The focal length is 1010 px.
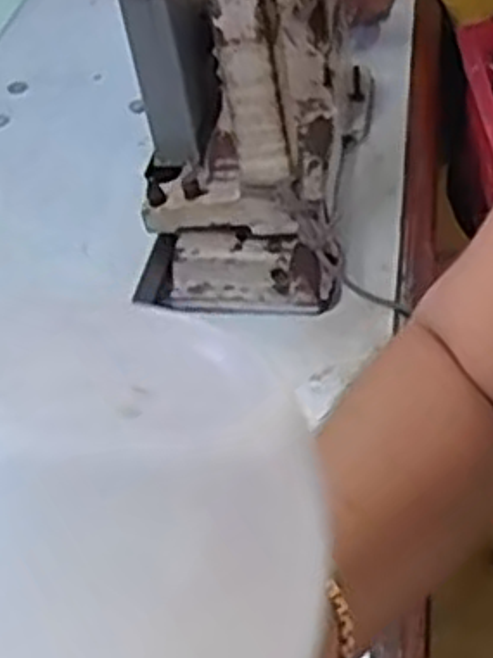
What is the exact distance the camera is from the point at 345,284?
0.828m

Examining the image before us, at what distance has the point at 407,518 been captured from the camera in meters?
0.340

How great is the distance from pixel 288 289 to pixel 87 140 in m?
0.330

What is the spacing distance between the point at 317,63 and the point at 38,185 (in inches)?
11.59

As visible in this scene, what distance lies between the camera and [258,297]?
830mm

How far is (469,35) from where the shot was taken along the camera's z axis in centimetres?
103.5

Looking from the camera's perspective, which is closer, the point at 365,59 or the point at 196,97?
the point at 196,97

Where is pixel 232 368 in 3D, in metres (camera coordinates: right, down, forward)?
(-0.010, 0.030, 0.791)

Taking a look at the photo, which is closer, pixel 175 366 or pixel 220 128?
pixel 175 366

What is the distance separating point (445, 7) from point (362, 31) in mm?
126

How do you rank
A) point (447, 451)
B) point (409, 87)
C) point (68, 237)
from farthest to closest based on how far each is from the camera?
point (409, 87) → point (68, 237) → point (447, 451)

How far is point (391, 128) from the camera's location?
102.3cm

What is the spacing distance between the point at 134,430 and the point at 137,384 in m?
0.044

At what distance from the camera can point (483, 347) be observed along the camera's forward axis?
36.3 centimetres

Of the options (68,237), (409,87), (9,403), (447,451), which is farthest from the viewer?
(409,87)

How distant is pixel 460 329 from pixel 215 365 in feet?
1.419

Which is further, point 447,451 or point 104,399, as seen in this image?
point 104,399

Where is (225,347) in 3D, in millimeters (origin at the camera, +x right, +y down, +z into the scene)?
(-16, 14, 805)

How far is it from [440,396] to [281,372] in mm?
423

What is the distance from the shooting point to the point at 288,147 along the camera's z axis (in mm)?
764

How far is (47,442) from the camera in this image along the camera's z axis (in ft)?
2.591

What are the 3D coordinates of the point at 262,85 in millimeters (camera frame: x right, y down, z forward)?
(11, -177, 725)

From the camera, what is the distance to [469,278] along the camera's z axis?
37.8 centimetres
